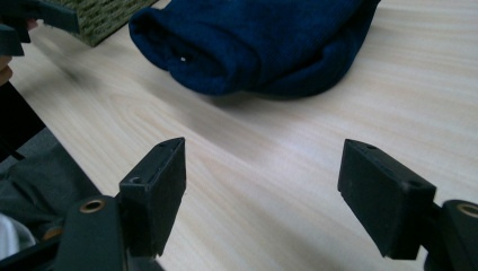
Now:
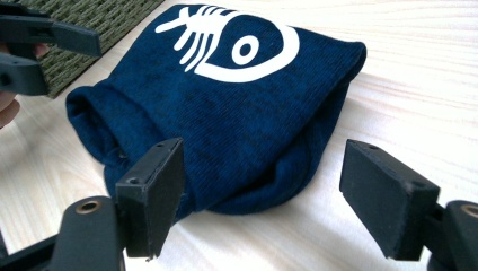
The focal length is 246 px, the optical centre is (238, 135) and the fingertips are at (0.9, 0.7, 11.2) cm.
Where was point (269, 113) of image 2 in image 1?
[317, 12]
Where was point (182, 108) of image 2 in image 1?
[245, 10]
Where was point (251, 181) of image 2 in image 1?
[304, 58]
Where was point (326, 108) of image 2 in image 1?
[357, 21]
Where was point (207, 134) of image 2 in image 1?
[268, 26]
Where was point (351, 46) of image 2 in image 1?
out of view
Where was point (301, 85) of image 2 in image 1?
out of view
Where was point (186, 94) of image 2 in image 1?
[246, 2]
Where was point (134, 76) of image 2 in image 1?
[190, 5]
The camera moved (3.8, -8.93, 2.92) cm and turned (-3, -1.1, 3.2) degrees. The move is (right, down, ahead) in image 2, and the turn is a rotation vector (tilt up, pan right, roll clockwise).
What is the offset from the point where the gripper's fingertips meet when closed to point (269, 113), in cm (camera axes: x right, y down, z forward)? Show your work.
Match in image 1: (317, 12)
Lens distortion: small
Corrected for the turn = (317, 12) rotated by (3, 1.1, -3.2) degrees = (317, -10)
Disparity in y = -10 − 113 = -123 px
Pixels from centre = -10 − 135 = -145 px
Depth = (focal length × move down − pixels from centre × move ahead) ÷ disparity = (246 × (-8.93) − (-145) × 2.92) ÷ (-123) = (-2196.78 − (-423.4)) ÷ (-123) = -1773.38 ÷ (-123) = 14.4 cm
Right of the camera = (x − centre x) × depth ÷ focal length = (269 − 238) × 14.4 ÷ 246 = 1.8 cm
Down from the camera = (y − centre y) × depth ÷ focal length = (113 − 135) × 14.4 ÷ 246 = -1.3 cm
From the fingertips = (right, down, depth) − fingertips = (1.8, -1.3, 14.4) − (0.9, 0.7, 11.2) = (0.9, -2.0, 3.2) cm
Between the fingers? no
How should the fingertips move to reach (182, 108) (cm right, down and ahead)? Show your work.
Match in image 1: (245, 10)
Lens distortion: small
Corrected for the turn = (245, 10) rotated by (3, 1.1, -3.2) degrees = (242, -7)
Disparity in y = -7 − 108 = -115 px
Pixels from centre = -7 − 135 = -142 px
Depth = (focal length × move down − pixels from centre × move ahead) ÷ disparity = (246 × (-8.93) − (-142) × 2.92) ÷ (-115) = (-2196.78 − (-414.64)) ÷ (-115) = -1782.14 ÷ (-115) = 15.5 cm
Right of the camera = (x − centre x) × depth ÷ focal length = (182 − 238) × 15.5 ÷ 246 = -3.5 cm
Down from the camera = (y − centre y) × depth ÷ focal length = (108 − 135) × 15.5 ÷ 246 = -1.7 cm
From the fingertips = (right, down, depth) − fingertips = (-3.5, -1.7, 15.5) − (0.9, 0.7, 11.2) = (-4.4, -2.4, 4.3) cm
Between the fingers? no
